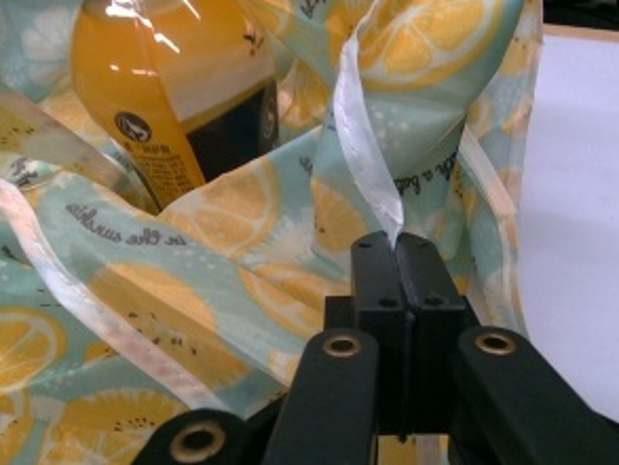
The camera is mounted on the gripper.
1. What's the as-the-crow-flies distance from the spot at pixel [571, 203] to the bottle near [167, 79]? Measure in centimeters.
About 22.0 centimeters
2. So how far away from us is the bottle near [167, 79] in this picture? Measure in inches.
About 4.9 inches
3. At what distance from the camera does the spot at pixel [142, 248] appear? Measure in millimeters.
About 122 millimeters
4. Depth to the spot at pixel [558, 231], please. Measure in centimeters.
About 23.4 centimeters
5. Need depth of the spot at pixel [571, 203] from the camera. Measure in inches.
About 9.6 inches
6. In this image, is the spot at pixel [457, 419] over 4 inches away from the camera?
No
